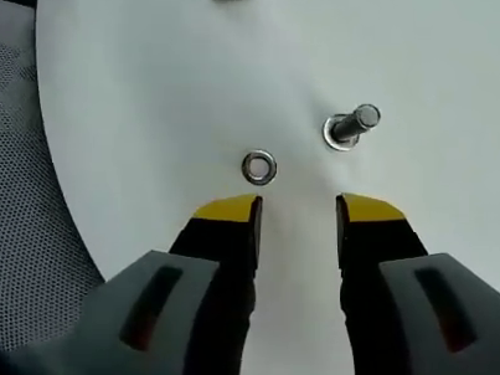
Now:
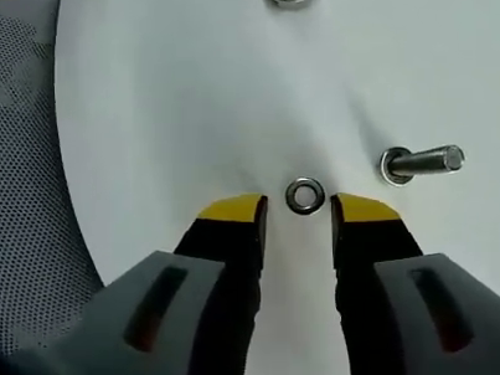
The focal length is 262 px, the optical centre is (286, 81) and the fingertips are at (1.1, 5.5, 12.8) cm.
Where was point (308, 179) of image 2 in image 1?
[261, 151]
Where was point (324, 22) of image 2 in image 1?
[266, 9]
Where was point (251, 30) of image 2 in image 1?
[200, 24]
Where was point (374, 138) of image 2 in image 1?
[318, 109]
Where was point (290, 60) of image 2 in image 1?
[236, 46]
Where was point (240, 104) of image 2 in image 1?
[197, 93]
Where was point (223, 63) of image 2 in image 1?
[179, 58]
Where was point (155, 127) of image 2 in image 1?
[131, 123]
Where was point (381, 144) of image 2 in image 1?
[324, 113]
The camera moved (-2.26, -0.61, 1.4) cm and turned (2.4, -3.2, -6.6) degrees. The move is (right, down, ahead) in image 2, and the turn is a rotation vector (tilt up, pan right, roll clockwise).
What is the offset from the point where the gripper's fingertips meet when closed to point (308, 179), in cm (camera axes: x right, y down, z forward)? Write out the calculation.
Same point in image 1: (261, 151)
Lens distortion: small
Without the rotation = (261, 151) rotated by (-2.4, 3.2, 6.6) degrees = (267, 160)
Disparity in x = 267 − 308 = -41 px
Pixels from centre = 267 − 286 = -19 px
Depth = (focal length × move right − pixels from centre × move ahead) ÷ disparity = (262 × (-2.26) − (-19) × 1.4) ÷ (-41) = (-592.12 − (-26.6)) ÷ (-41) = -565.52 ÷ (-41) = 13.8 cm
Right of the camera ≈ 1.2 cm
Down from the camera ≈ 5.4 cm
Offset = (right, down, depth) − fingertips = (1.2, 5.4, 13.8) − (1.1, 5.5, 12.8) = (0.1, -0.1, 1.0) cm
If I closed now, would that point be between the fingertips? maybe
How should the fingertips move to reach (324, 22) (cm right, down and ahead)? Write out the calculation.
Same point in image 1: (266, 9)
Lens distortion: small
Without the rotation = (266, 9) rotated by (-2.4, 3.2, 6.6) degrees = (288, 20)
Disparity in x = 288 − 324 = -36 px
Pixels from centre = 288 − 286 = 2 px
Depth = (focal length × move right − pixels from centre × move ahead) ÷ disparity = (262 × (-2.26) − 2 × 1.4) ÷ (-36) = (-592.12 − 2.8) ÷ (-36) = -594.92 ÷ (-36) = 16.5 cm
Right of the camera = (x − centre x) × depth ÷ focal length = (324 − 286) × 16.5 ÷ 262 = 2.4 cm
Down from the camera = (y − centre y) × depth ÷ focal length = (22 − 81) × 16.5 ÷ 262 = -3.7 cm
Offset = (right, down, depth) − fingertips = (2.4, -3.7, 16.5) − (1.1, 5.5, 12.8) = (1.3, -9.2, 3.7) cm
If I closed now, would that point be between the fingertips? no
